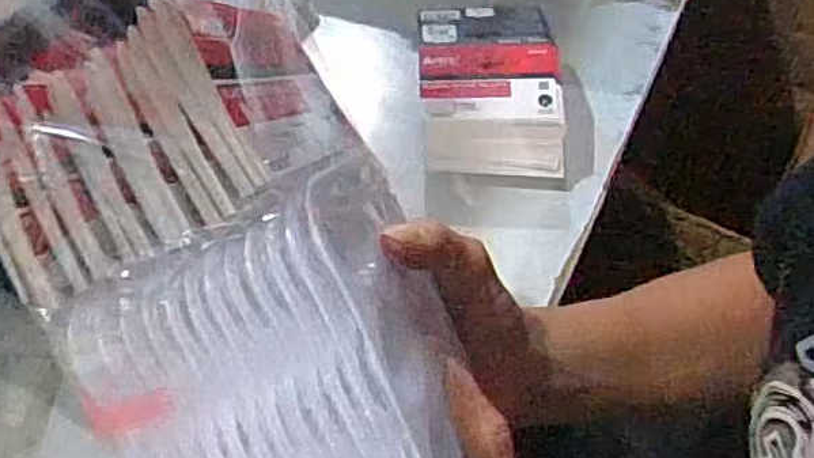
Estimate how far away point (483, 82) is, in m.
0.585
